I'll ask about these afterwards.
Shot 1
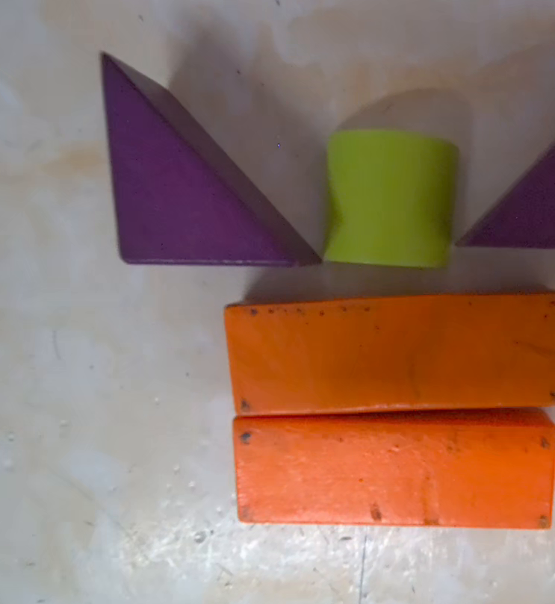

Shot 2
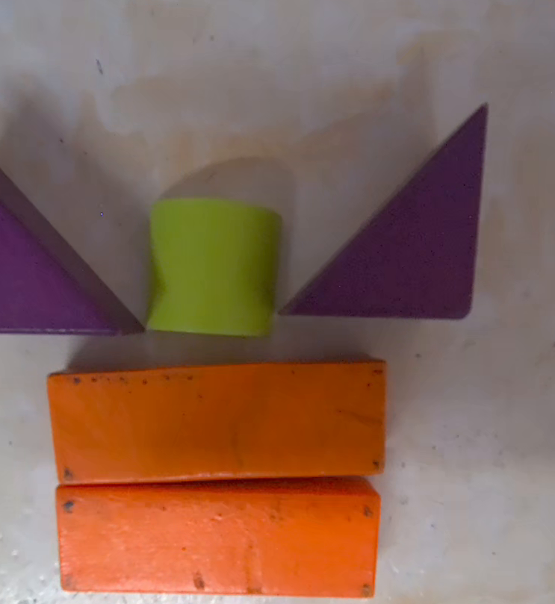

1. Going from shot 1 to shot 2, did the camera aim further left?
no
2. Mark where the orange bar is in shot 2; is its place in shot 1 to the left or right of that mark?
right
